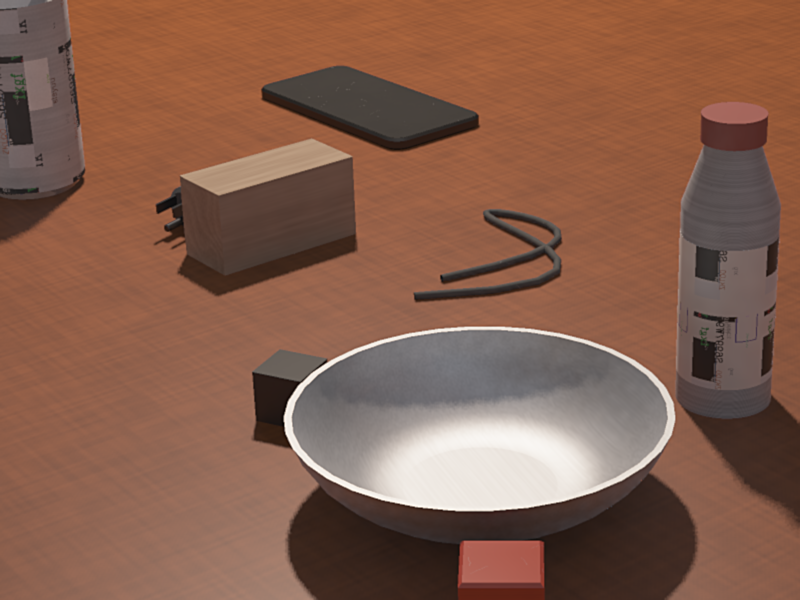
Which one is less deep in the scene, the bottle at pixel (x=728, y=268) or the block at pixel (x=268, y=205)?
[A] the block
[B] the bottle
B
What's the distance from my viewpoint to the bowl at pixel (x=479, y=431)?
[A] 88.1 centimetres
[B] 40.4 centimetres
A
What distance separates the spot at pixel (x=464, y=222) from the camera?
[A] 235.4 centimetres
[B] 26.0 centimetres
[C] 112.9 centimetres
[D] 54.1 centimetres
C
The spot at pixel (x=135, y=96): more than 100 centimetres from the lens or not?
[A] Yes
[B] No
A
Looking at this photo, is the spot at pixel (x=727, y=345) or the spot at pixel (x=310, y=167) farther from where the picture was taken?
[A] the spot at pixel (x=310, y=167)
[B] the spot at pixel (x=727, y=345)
A
